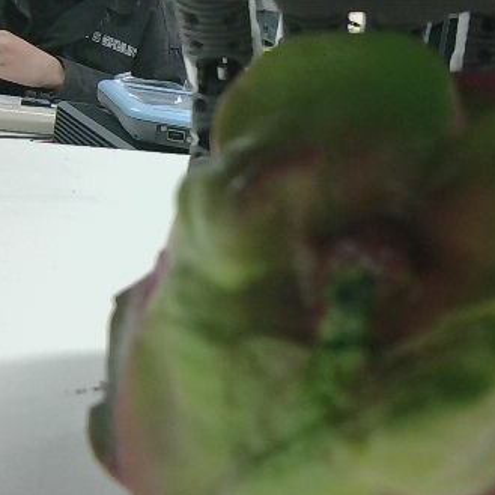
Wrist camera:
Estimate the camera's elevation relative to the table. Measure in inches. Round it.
4 inches

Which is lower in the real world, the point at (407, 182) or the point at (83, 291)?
the point at (83, 291)

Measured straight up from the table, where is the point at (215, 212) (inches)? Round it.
4 inches

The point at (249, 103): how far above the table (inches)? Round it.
4 inches

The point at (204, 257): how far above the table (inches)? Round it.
3 inches

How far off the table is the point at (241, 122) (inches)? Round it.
4 inches

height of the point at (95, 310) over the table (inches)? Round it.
0 inches

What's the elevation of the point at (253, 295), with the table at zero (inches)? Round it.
3 inches

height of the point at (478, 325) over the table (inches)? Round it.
3 inches

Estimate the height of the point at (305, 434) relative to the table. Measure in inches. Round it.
3 inches

